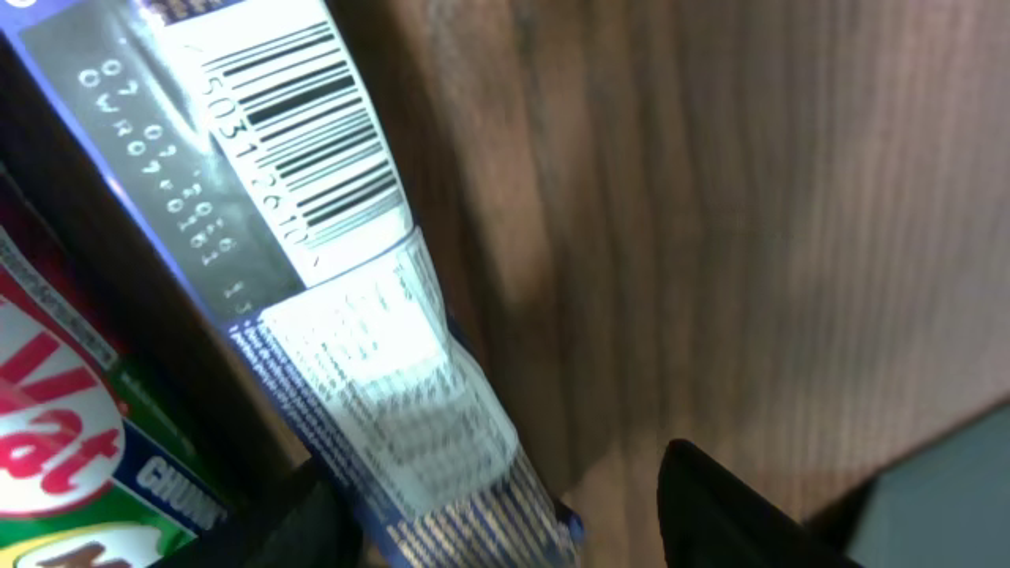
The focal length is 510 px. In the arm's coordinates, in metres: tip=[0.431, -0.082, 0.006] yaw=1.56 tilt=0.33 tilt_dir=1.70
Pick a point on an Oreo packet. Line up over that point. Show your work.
Oreo packet: pixel (205, 89)
Going straight down, the gripper lands at: (504, 466)
Error right in the image ≈ -0.036 m
Error up in the image ≈ 0.067 m
Image right, in the arm's axes = (cos(yaw), sin(yaw)) = (cos(1.56), sin(1.56)) = (0.011, 1.000)
Image up, in the arm's axes = (-sin(yaw), cos(yaw)) = (-1.000, 0.011)
Move = error right × image right + error up × image up = -0.036 × (0.011, 1.000) + 0.067 × (-1.000, 0.011) = (-0.067, -0.035) m
New position = tip + move = (0.431, -0.082) + (-0.067, -0.035) = (0.364, -0.117) m
Length of the move = √((-0.067)² + (-0.035)²) = 0.076 m
Lined up already (within 0.02 m)? 0.076 ≥ 0.02, so no
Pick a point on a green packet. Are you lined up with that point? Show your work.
Green packet: pixel (111, 502)
Going straight down, the gripper lands at: (504, 466)
Error right in the image ≈ -0.057 m
Error up in the image ≈ 0.015 m, after correcting for the viewing angle (in raw pixels, the point is below the landing spot)
Image right, in the arm's axes = (cos(yaw), sin(yaw)) = (cos(1.56), sin(1.56)) = (0.011, 1.000)
Image up, in the arm's axes = (-sin(yaw), cos(yaw)) = (-1.000, 0.011)
Move = error right × image right + error up × image up = -0.057 × (0.011, 1.000) + 0.015 × (-1.000, 0.011) = (-0.016, -0.057) m
New position = tip + move = (0.431, -0.082) + (-0.016, -0.057) = (0.415, -0.139) m
Length of the move = √((-0.016)² + (-0.057)²) = 0.059 m
Lined up (within 0.02 m)? 0.059 ≥ 0.02, so no
